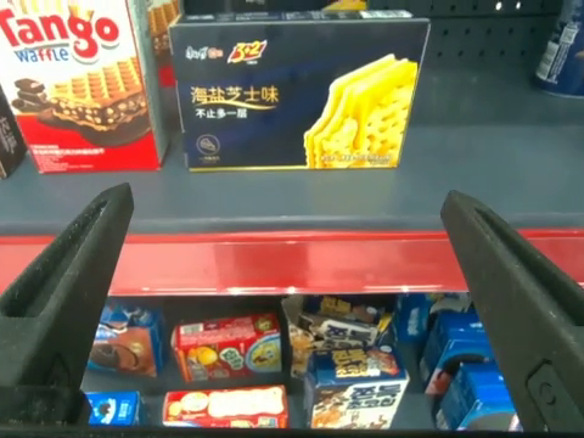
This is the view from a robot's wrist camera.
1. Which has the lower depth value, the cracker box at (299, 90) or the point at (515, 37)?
The cracker box at (299, 90).
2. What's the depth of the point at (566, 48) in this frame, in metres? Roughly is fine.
Approx. 0.40 metres.
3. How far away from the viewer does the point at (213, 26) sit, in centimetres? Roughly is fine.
Approx. 24 centimetres.
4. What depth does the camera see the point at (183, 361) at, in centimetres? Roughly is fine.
Approx. 54 centimetres.
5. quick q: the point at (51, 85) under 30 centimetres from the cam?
Yes.
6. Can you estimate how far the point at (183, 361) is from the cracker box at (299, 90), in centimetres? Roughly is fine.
Approx. 43 centimetres.
